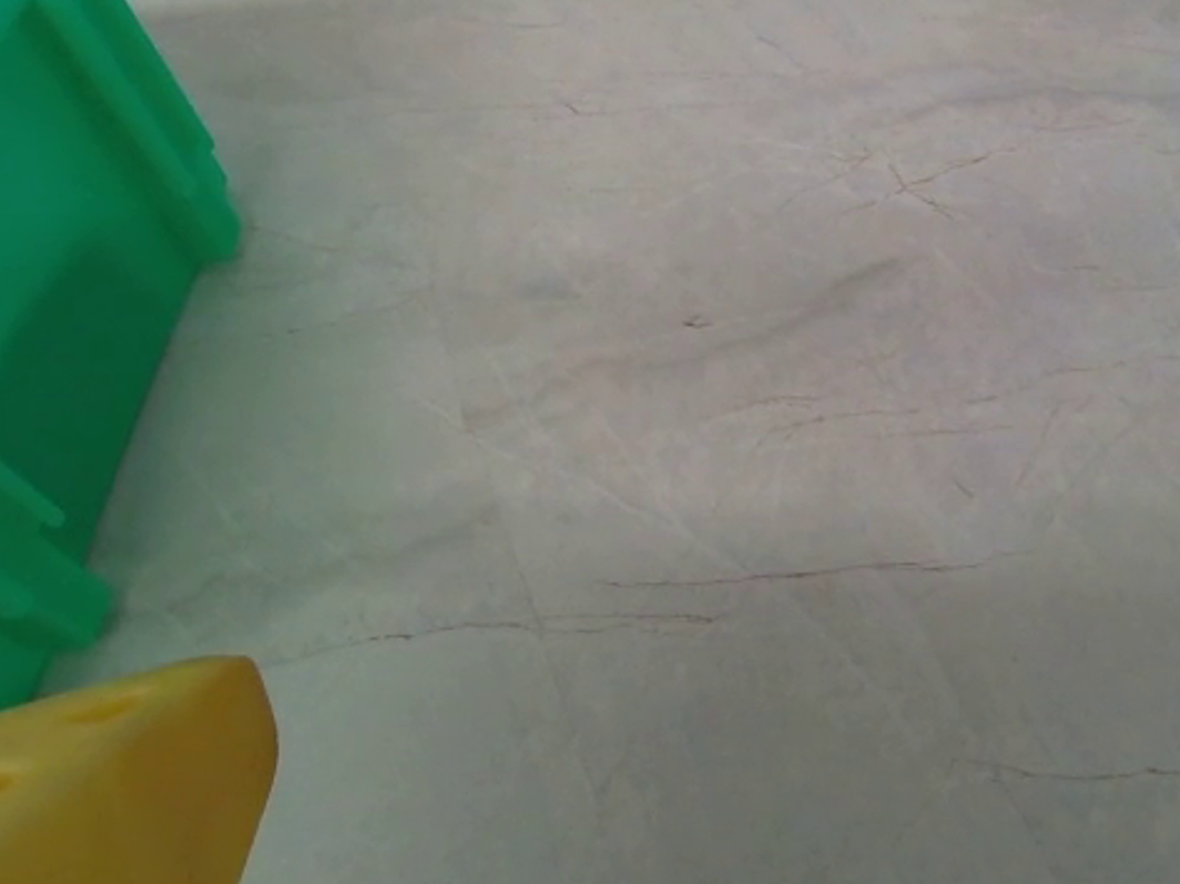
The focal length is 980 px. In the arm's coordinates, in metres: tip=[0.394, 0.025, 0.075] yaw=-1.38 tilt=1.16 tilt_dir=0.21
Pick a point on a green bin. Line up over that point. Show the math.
Green bin: pixel (90, 185)
Going straight down, the gripper lands at: (777, 858)
Offset right in the image ≈ -0.121 m
Offset up in the image ≈ 0.103 m
Image right, in the arm's axes = (cos(yaw), sin(yaw)) = (cos(-1.38), sin(-1.38)) = (0.190, -0.982)
Image up, in the arm's axes = (-sin(yaw), cos(yaw)) = (0.982, 0.190)
Move = offset right · image right + offset up · image up = -0.121 · (0.190, -0.982) + 0.103 · (0.982, 0.190) = (0.078, 0.138) m
New position = tip + move = (0.394, 0.025) + (0.078, 0.138) = (0.472, 0.163) m
Length of the move = √(0.078² + 0.138²) = 0.159 m
Lined up before moving (within 0.02 m)? 0.159 ≥ 0.02, so no
